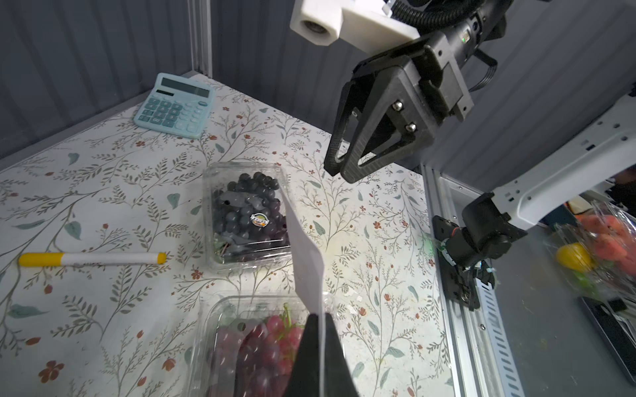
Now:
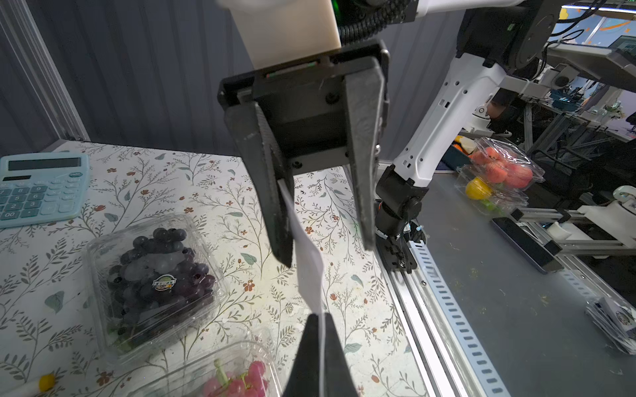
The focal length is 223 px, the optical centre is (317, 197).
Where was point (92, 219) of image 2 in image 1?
[206, 145]
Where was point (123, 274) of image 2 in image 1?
[229, 200]
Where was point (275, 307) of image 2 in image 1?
[333, 281]
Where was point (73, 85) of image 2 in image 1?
[216, 26]
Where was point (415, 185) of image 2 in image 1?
[511, 222]
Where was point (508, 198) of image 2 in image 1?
[614, 283]
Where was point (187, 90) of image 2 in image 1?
[304, 56]
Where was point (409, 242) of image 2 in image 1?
[476, 280]
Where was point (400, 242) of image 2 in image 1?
[468, 276]
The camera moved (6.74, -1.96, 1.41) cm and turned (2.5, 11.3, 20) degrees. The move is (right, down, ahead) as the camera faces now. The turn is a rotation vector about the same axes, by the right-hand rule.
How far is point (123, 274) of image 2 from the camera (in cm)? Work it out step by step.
Same point in image 1: (229, 200)
Lens distortion: small
Without the rotation = (229, 200) rotated by (-2.5, -11.3, -20) degrees = (183, 252)
Parallax in x = 183 − 123 = 60 px
Pixels from centre = 183 − 317 = -134 px
Depth = (focal length × move right − pixels from centre × move ahead) / parallax = (223 × 6.74 − (-134) × 1.41) / 60 = (1503.02 − (-188.94)) / 60 = 1691.96 / 60 = 28.2 cm
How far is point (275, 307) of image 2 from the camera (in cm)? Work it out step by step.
Same point in image 1: (333, 281)
Lens distortion: small, but non-square pixels can throw off triangulation
Depth ≈ 35.0 cm
